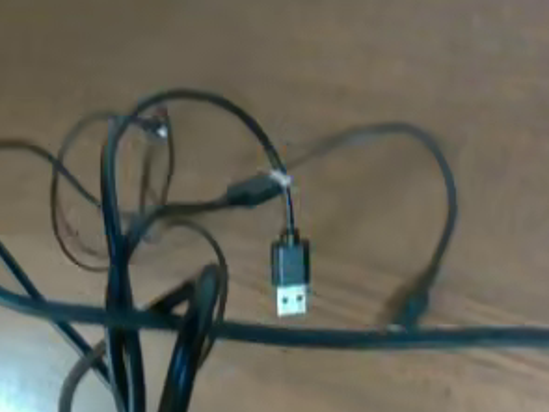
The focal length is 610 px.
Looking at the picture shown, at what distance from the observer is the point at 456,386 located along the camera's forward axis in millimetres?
405

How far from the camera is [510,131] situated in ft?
1.387

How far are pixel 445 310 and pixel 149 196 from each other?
0.782 ft

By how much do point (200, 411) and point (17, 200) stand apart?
25.8cm

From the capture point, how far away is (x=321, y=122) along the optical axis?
0.461 metres

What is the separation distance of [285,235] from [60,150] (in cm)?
22.9

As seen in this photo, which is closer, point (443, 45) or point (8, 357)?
point (443, 45)

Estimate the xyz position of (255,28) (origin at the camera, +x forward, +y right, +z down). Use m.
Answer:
(0.490, -0.016, -0.139)

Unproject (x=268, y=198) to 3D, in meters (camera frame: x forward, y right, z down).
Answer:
(0.462, -0.006, -0.005)

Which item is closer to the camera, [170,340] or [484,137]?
[484,137]

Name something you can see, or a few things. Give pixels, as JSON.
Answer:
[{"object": "cables", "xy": [121, 280]}]

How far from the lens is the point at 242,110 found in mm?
480

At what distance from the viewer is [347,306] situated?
43.3cm

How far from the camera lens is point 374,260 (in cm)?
43.3

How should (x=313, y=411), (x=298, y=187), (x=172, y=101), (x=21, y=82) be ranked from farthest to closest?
(x=21, y=82), (x=172, y=101), (x=298, y=187), (x=313, y=411)

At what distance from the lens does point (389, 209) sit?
0.436 m

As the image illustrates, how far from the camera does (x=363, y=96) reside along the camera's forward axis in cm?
45.5

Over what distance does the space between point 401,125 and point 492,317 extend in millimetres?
140
